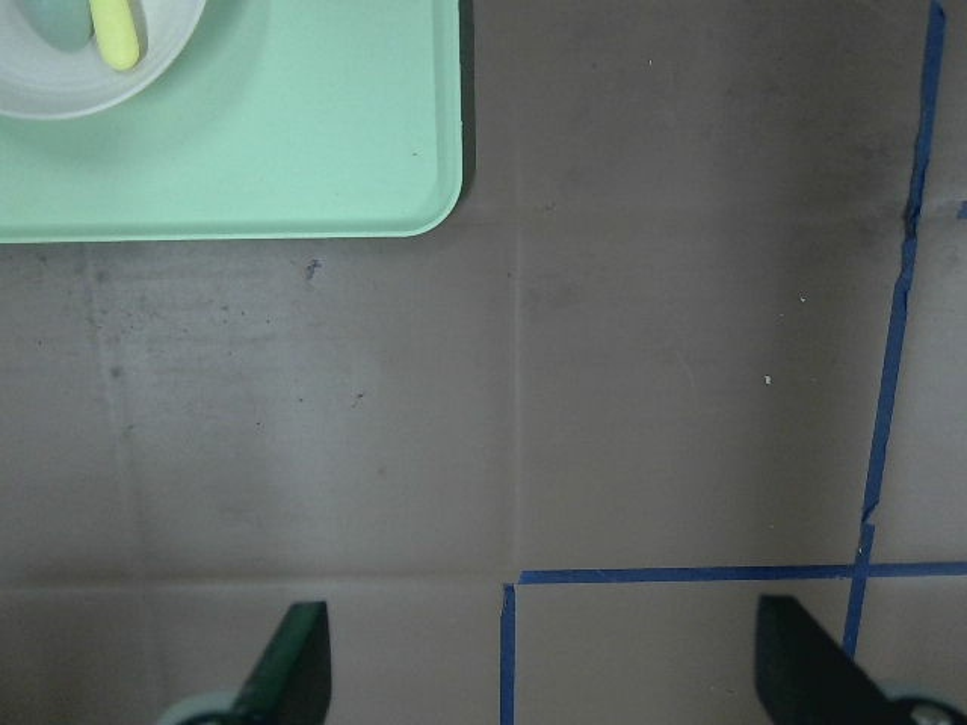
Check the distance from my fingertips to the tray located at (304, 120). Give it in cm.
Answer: 31.9 cm.
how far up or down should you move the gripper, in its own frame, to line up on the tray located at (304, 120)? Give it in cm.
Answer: Up by 16.9 cm.
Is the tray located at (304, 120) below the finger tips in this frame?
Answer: No.
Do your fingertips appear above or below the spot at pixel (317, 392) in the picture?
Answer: Below.
